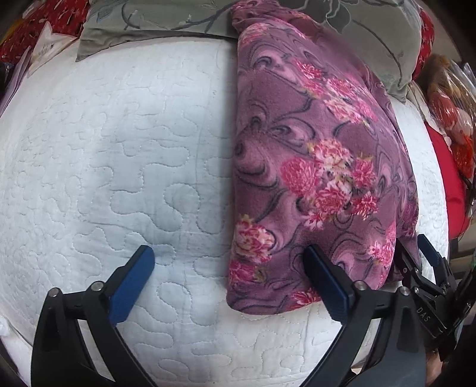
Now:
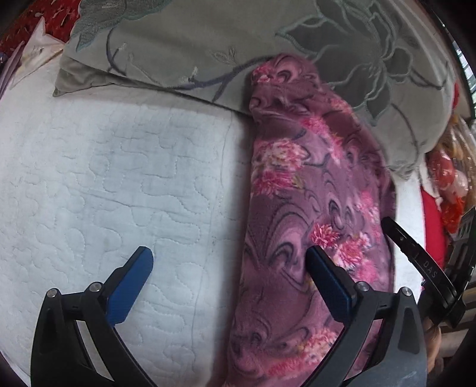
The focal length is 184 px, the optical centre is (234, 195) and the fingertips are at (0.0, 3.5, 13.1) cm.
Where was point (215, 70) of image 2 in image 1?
[204, 14]
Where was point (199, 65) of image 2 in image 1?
[192, 12]
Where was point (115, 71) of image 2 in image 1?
[131, 27]
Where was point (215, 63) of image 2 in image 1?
[203, 9]
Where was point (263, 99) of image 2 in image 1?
[240, 18]
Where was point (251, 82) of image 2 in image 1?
[230, 13]
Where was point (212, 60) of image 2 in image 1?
[201, 8]
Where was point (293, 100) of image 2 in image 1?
[261, 13]
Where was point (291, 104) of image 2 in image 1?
[260, 14]
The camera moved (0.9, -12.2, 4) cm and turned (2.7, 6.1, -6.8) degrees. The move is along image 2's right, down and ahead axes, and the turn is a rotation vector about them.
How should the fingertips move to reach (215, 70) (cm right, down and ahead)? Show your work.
In image 1: (204, 14)
Lens distortion: too large to triangulate
Estimated depth ≈ 16.0 cm
Right of the camera ≈ -2.0 cm
Down from the camera ≈ -13.1 cm
Offset = (right, down, depth) - fingertips = (-2.0, -13.1, 16.0) - (0.0, 3.5, 13.1) = (-2.0, -16.6, 2.9) cm
Between the fingers? no
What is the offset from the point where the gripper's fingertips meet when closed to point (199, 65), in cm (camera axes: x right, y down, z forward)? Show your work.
In image 1: (192, 12)
Lens distortion: too large to triangulate
Estimated depth ≈ 15.5 cm
Right of the camera ≈ -3.7 cm
Down from the camera ≈ -13.7 cm
Offset = (right, down, depth) - fingertips = (-3.7, -13.7, 15.5) - (0.0, 3.5, 13.1) = (-3.7, -17.2, 2.4) cm
Between the fingers? no
